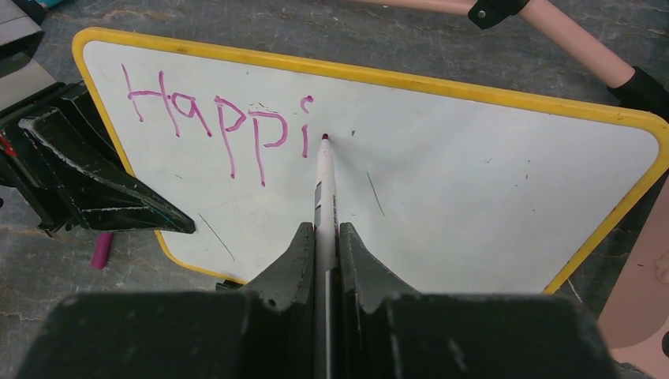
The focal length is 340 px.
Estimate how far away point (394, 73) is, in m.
0.154
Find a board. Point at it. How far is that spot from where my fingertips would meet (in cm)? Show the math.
Where the fingertips would meet: pixel (330, 230), depth ≈ 14.9 cm
Board: pixel (491, 177), depth ≈ 17.4 cm
Forward = object depth - fingertip depth = 17.4 - 14.9 = 2.5 cm
Right of the fingertips ≈ 8.2 cm
Down from the fingertips ≈ -2.4 cm
Straight-line distance = √(forward² + right² + down²) = √(2.5² + 8.2² + (-2.4)²) = 8.9 cm
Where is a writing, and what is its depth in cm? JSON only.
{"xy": [180, 103], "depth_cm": 19.3}
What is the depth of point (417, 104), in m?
0.159
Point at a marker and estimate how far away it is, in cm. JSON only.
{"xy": [326, 225], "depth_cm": 12.9}
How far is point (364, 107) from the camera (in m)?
0.167
